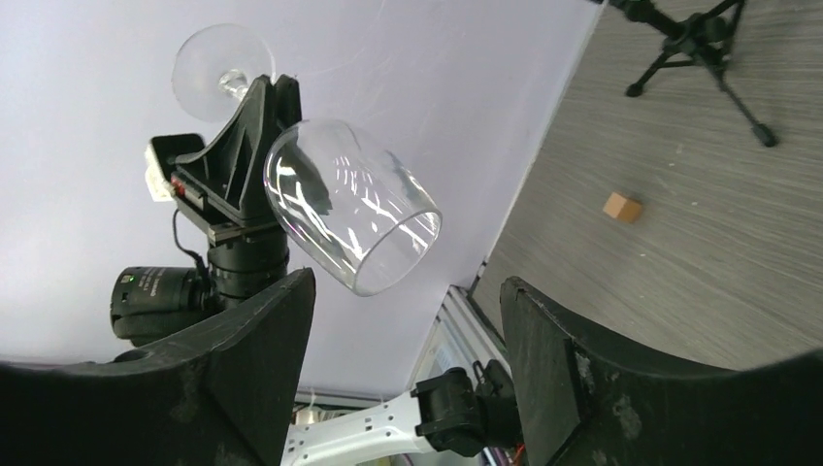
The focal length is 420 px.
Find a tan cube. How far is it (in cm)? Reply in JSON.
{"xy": [624, 209], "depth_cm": 46.7}
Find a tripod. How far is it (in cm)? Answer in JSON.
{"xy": [701, 36], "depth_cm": 37.7}
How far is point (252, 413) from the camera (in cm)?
9.4
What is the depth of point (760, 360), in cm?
33.2
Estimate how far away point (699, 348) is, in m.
0.38
